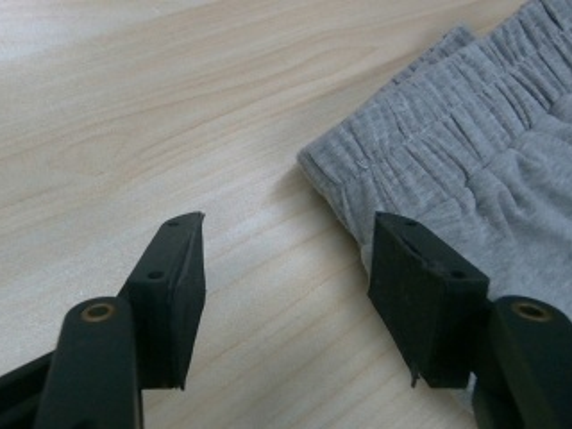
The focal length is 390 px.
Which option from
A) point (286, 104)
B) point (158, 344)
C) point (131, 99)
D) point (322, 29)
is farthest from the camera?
point (322, 29)

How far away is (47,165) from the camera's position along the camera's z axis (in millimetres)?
140

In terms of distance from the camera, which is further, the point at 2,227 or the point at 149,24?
the point at 149,24

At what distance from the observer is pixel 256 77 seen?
7.08 inches

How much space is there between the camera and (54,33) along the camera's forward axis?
0.520 feet

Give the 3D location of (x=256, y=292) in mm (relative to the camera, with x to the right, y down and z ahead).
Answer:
(-12, 30, 148)

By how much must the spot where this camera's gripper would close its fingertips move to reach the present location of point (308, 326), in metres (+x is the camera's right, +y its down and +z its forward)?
(0.007, 0.035, 0.035)

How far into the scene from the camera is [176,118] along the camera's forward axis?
6.36 inches

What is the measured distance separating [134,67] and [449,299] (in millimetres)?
154

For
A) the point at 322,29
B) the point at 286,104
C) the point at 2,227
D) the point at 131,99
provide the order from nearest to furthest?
the point at 2,227, the point at 131,99, the point at 286,104, the point at 322,29

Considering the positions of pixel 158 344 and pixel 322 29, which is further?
pixel 322 29

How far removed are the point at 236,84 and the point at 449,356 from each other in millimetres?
142

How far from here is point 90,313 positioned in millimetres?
63

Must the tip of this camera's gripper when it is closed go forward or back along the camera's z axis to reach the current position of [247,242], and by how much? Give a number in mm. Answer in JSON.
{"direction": "forward", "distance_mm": 39}

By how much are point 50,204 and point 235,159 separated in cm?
7.3

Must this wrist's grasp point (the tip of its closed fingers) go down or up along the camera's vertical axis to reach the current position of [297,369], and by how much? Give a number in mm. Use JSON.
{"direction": "down", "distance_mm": 49}

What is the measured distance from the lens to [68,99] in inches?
5.94

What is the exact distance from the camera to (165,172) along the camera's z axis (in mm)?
153

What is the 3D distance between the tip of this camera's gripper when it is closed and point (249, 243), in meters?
0.04

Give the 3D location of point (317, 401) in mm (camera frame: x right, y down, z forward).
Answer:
(11, 68, 141)

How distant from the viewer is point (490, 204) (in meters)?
0.18

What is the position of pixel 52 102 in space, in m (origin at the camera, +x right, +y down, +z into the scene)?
(-0.094, -0.045, 0.148)

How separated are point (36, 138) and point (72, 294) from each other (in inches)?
2.46

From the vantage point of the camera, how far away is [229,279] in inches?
5.76

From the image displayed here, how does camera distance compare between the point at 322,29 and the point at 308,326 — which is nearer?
the point at 308,326

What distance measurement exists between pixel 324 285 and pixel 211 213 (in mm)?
53

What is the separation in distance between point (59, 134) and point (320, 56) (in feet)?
0.41
